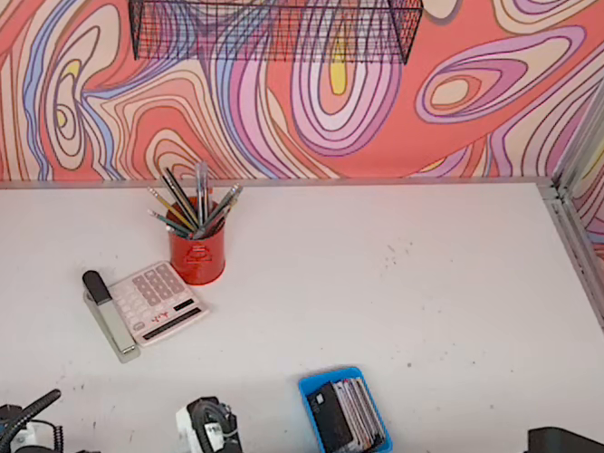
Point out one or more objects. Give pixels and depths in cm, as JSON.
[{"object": "pink calculator", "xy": [154, 303], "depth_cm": 103.7}, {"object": "grey stapler black tip", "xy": [96, 293], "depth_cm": 102.2}, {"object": "red metal pen cup", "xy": [201, 262], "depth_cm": 104.6}, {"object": "pens and pencils bunch", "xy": [200, 219], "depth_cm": 106.3}]
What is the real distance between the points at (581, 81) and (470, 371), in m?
0.543
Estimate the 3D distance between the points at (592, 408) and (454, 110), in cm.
53.7
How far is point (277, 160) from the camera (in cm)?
126.5
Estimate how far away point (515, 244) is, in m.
1.157
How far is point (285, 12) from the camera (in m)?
1.040
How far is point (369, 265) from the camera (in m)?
1.125
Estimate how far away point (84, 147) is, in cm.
122.4
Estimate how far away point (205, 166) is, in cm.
125.9
